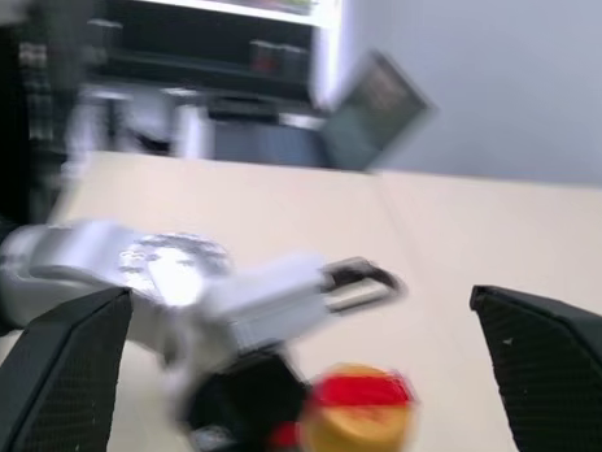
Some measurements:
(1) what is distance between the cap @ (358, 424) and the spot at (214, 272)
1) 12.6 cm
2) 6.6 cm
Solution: 1) 12.6 cm
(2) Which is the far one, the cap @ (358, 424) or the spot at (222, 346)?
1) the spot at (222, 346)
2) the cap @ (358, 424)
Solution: 1) the spot at (222, 346)
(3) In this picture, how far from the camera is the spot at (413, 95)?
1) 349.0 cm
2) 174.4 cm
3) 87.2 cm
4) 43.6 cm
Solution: 3) 87.2 cm
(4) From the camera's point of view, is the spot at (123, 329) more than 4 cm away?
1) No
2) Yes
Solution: 2) Yes
